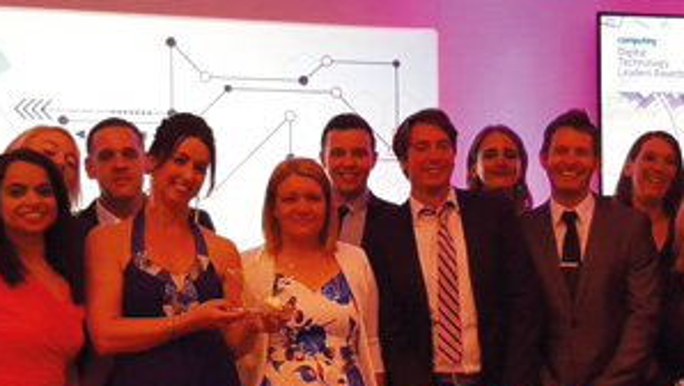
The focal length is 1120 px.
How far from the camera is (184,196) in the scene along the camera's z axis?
3338 mm

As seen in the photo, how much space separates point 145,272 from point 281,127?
7.29 ft

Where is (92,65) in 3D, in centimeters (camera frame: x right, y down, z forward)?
(-112, -57, 529)

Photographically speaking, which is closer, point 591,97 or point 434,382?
point 434,382

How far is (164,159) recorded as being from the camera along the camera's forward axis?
3346 mm

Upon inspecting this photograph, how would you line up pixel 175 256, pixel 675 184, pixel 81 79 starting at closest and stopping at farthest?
pixel 175 256, pixel 675 184, pixel 81 79

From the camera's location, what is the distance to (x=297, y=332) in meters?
3.44

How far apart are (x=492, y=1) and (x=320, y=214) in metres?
2.52

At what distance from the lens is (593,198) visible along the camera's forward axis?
382 cm

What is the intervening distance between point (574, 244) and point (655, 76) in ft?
7.21

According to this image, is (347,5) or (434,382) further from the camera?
(347,5)

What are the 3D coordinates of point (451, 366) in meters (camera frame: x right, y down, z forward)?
(0.36, 0.57, 3.67)

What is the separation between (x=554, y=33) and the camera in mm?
5656

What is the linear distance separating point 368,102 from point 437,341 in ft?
6.62

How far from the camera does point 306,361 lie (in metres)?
3.44

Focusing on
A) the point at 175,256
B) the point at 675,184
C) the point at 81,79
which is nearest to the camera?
the point at 175,256

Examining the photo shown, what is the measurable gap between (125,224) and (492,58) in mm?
2744

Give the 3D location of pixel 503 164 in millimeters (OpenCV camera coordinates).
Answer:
(627, -110, 4321)

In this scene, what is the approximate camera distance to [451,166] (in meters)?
3.81

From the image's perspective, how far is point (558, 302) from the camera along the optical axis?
12.2ft

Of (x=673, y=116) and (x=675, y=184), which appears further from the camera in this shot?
(x=673, y=116)

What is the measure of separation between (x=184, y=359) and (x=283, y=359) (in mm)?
336

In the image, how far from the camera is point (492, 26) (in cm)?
563
